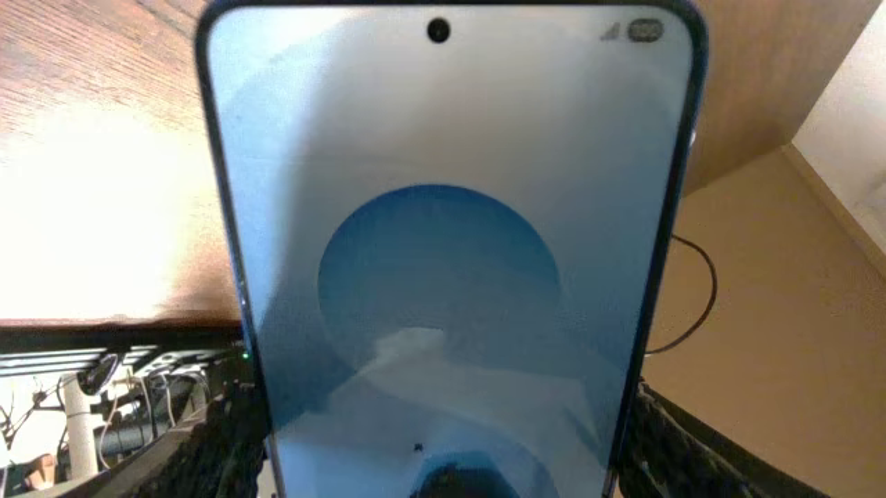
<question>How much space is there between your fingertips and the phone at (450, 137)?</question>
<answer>5.8cm</answer>
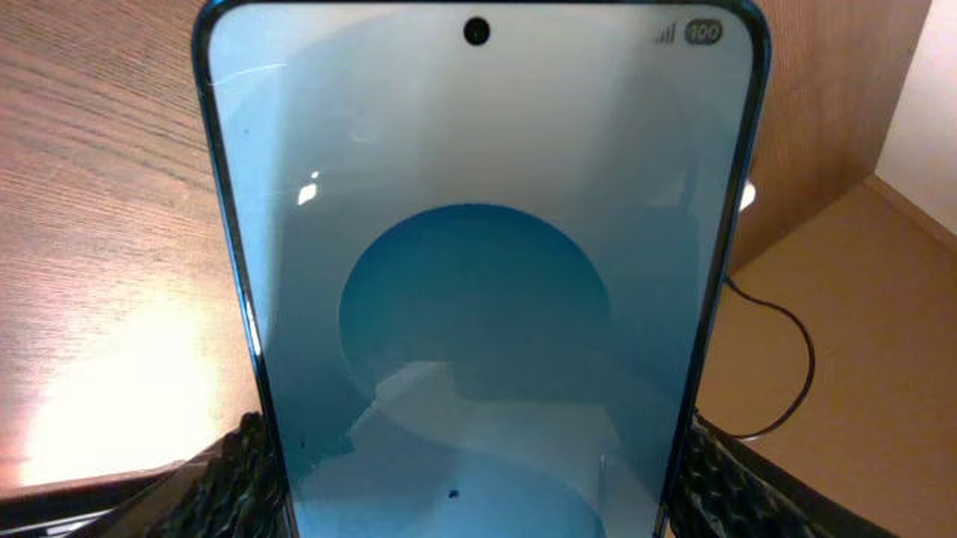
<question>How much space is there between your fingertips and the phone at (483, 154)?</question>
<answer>5.7cm</answer>
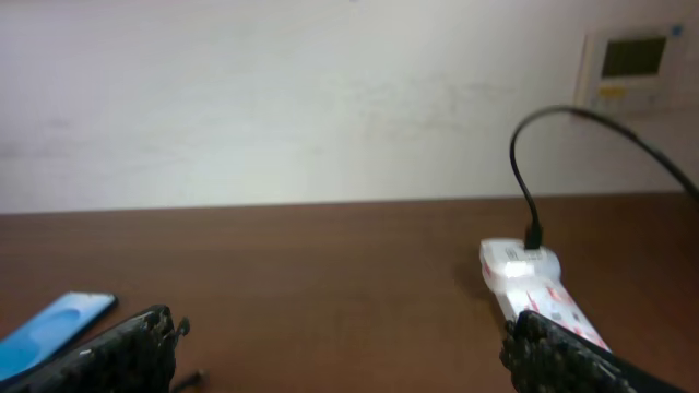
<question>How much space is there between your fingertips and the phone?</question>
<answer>43.9cm</answer>
